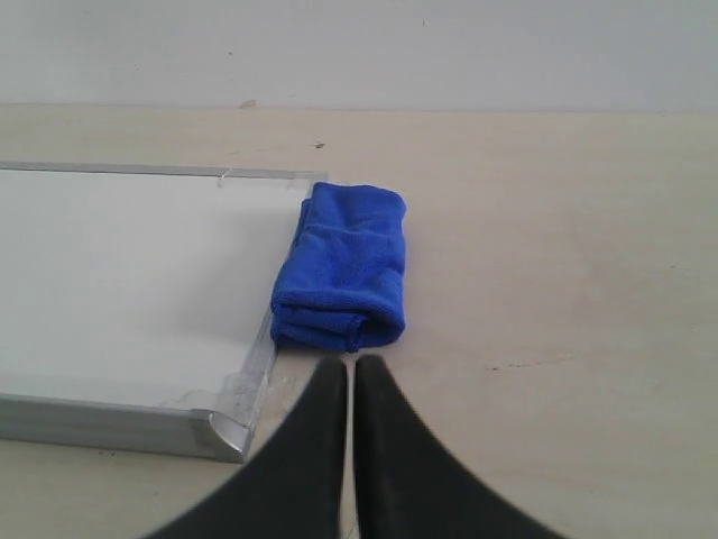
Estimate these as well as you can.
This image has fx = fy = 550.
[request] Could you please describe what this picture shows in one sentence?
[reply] A folded blue cloth rests partly on the edge of a white, metal-framed board on a light wooden surface, with dark gripper fingers in the foreground.
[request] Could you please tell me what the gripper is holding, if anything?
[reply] The gripper does not appear to be holding anything.
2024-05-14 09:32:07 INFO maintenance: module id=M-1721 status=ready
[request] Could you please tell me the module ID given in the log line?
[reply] The module ID is M-1721.
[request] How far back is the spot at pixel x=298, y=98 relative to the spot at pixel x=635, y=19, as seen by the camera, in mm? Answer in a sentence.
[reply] The depth gap between the spot at pixel x=635, y=19 and the farther spot at pixel x=298, y=98 is 102 mm.
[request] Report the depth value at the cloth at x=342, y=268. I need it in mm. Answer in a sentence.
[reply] The range from the camera to the cloth at x=342, y=268 is 378 mm.
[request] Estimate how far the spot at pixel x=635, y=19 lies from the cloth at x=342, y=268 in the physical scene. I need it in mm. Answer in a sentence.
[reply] The distance separating the cloth at x=342, y=268 and the spot at pixel x=635, y=19 is roughly 424 mm.
